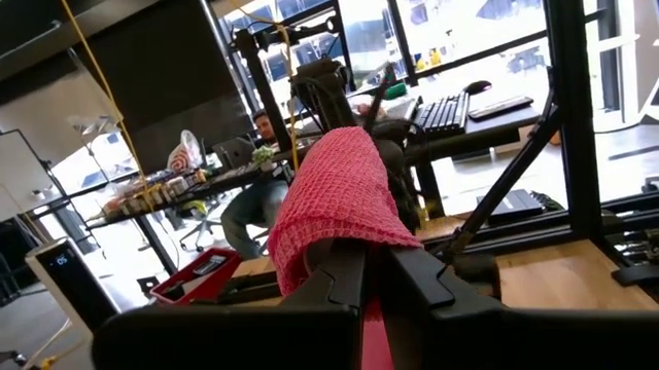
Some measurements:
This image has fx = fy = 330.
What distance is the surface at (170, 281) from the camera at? Around 252 centimeters.
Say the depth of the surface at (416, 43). The depth is 294 centimeters.
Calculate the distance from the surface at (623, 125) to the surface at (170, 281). 359 centimeters or so.
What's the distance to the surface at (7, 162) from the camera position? Depth: 347 centimeters.
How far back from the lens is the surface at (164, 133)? It's about 343 centimeters away.
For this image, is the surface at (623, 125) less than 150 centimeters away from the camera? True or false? False.
